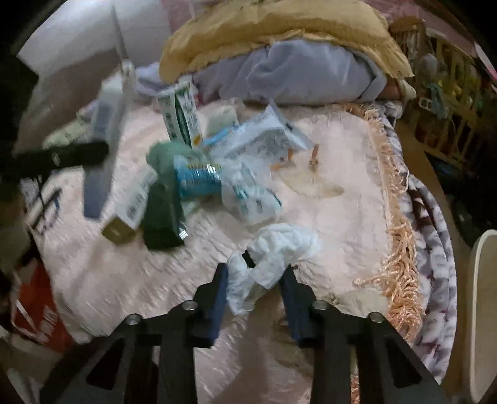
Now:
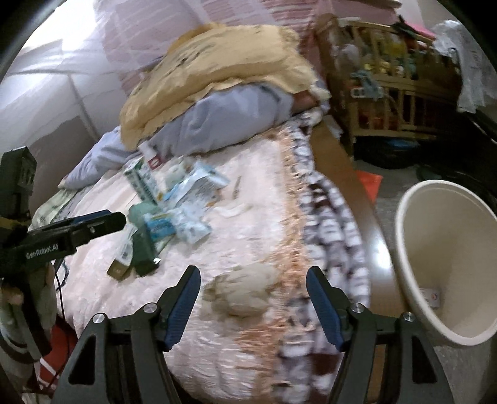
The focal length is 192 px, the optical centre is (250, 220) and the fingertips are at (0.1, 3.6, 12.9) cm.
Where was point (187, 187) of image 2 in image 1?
[249, 135]
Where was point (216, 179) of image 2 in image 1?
[293, 137]
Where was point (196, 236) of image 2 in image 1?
[263, 213]
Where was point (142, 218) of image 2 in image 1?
[170, 161]
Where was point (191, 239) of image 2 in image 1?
[254, 216]
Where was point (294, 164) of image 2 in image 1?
[392, 155]
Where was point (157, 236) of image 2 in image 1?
[189, 193]
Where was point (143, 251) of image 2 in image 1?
[163, 213]
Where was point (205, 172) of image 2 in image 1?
[280, 123]
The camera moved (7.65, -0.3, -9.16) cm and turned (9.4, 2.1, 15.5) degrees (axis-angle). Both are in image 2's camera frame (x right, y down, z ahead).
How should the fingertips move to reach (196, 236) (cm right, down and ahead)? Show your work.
Match in image 1: (263, 213)
Lens distortion: small
With the camera's turn undone = (263, 213) rotated by (-9.4, -2.1, -15.5) degrees = (258, 242)
Shift in x = 258 - 196 = 62 px
Pixels from centre = 258 - 250 = 8 px
Depth = (focal length * move right - pixels from centre * move ahead) / shift = (192 * 7.65 - 8 * (-9.16)) / 62 = (1468.8 - (-73.28)) / 62 = 1542.08 / 62 = 24.9 cm
Right of the camera = (x - centre x) * depth / focal length = (196 - 250) * 24.9 / 192 = -7.0 cm
Down from the camera = (y - centre y) * depth / focal length = (236 - 220) * 24.9 / 192 = 2.1 cm
Offset = (right, down, depth) - fingertips = (-7.0, 2.1, 24.9) - (0.1, 3.6, 12.9) = (-7.1, -1.5, 12.0) cm
Is that point where the fingertips would close? no
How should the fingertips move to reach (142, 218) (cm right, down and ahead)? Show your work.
Match in image 1: (170, 161)
Lens distortion: too large to triangulate
Estimated depth ~ 30.9 cm
Right of the camera ~ -19.5 cm
Down from the camera ~ -0.4 cm
Offset = (right, down, depth) - fingertips = (-19.5, -0.4, 30.9) - (0.1, 3.6, 12.9) = (-19.6, -4.0, 18.0) cm
Is that point where the fingertips would close? no
